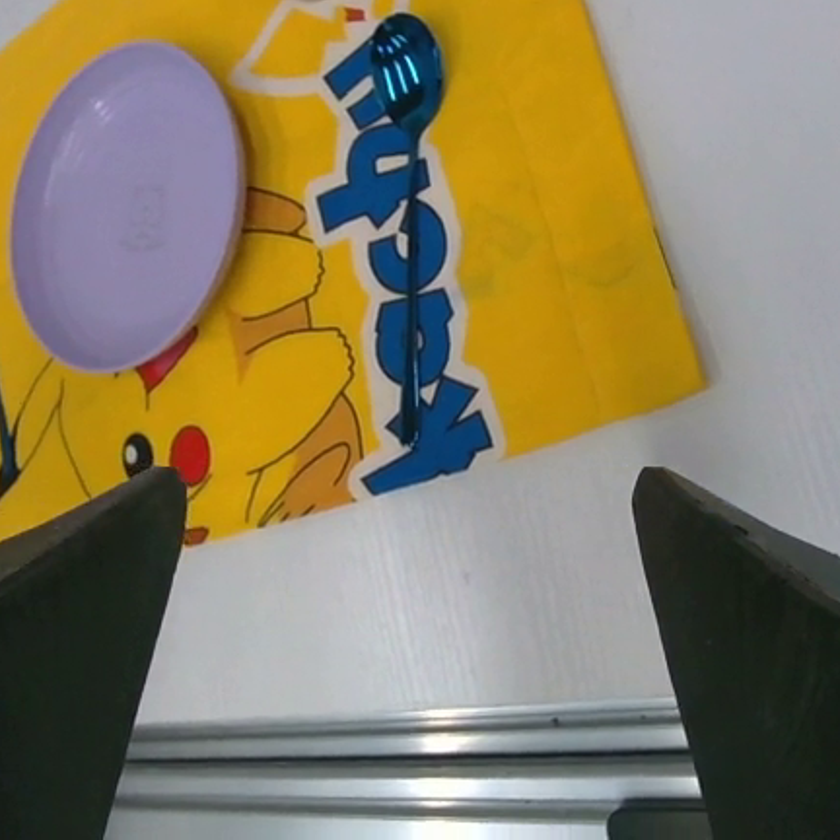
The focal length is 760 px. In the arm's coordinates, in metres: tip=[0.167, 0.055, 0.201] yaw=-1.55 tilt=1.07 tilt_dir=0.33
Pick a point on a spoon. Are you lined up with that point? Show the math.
Spoon: at (407, 57)
Going straight down, the gripper lands at: (639, 476)
Error right in the image: about -0.095 m
Error up in the image: about 0.196 m
Image right, in the arm's axes = (cos(yaw), sin(yaw)) = (cos(-1.55), sin(-1.55)) = (0.021, -1.000)
Image up, in the arm's axes = (-sin(yaw), cos(yaw)) = (1.000, 0.021)
Move = error right * image right + error up * image up = -0.095 * (0.021, -1.000) + 0.196 * (1.000, 0.021) = (0.194, 0.099) m
Target = tip + move = (0.167, 0.055) + (0.194, 0.099) = (0.361, 0.154) m
Distance to move = sqrt(0.194^2 + 0.099^2) = 0.218 m
Lined up (within 0.02 m)? 0.218 >= 0.02, so no
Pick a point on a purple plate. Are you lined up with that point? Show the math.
Purple plate: at (129, 193)
Going straight down, the gripper lands at: (639, 476)
Error right in the image: about -0.306 m
Error up in the image: about 0.173 m
Image right, in the arm's axes = (cos(yaw), sin(yaw)) = (cos(-1.55), sin(-1.55)) = (0.021, -1.000)
Image up, in the arm's axes = (-sin(yaw), cos(yaw)) = (1.000, 0.021)
Move = error right * image right + error up * image up = -0.306 * (0.021, -1.000) + 0.173 * (1.000, 0.021) = (0.167, 0.310) m
Target = tip + move = (0.167, 0.055) + (0.167, 0.310) = (0.334, 0.365) m
Distance to move = sqrt(0.167^2 + 0.310^2) = 0.352 m
Lined up (within 0.02 m)? 0.352 >= 0.02, so no
